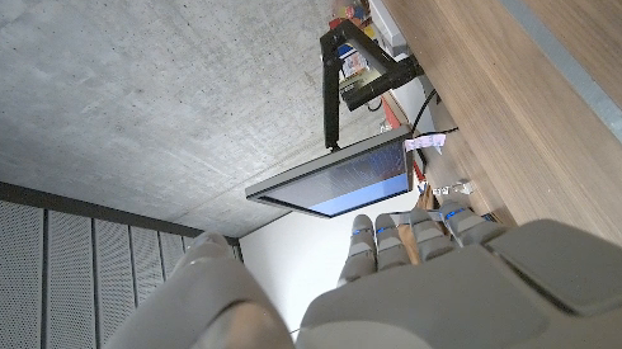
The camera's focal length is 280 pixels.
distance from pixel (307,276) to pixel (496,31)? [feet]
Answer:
7.2 ft
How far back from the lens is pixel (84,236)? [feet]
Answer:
4.7 ft
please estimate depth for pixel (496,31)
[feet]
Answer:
0.9 ft
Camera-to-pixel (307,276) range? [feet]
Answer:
7.5 ft
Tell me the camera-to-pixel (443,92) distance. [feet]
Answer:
1.6 ft
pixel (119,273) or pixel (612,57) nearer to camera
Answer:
pixel (612,57)
